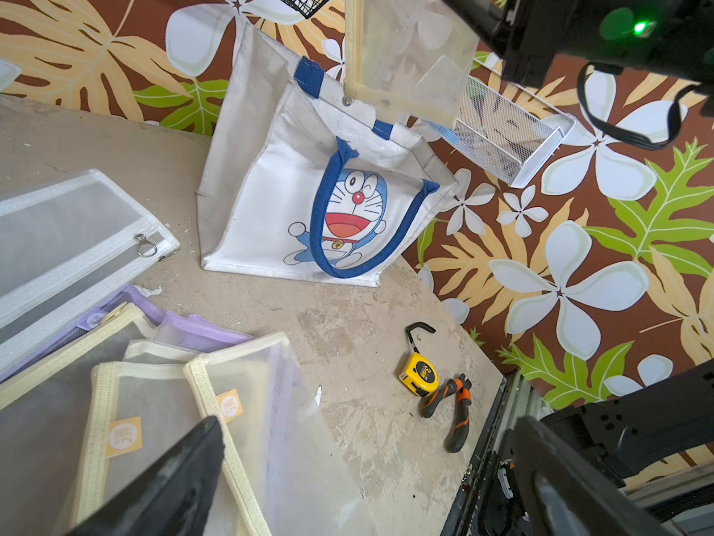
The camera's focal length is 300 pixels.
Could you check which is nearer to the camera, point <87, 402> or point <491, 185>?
point <87, 402>
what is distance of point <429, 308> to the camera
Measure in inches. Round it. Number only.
25
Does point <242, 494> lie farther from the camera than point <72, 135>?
no
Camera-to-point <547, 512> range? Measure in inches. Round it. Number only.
3
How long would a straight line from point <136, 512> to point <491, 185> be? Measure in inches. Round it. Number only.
29
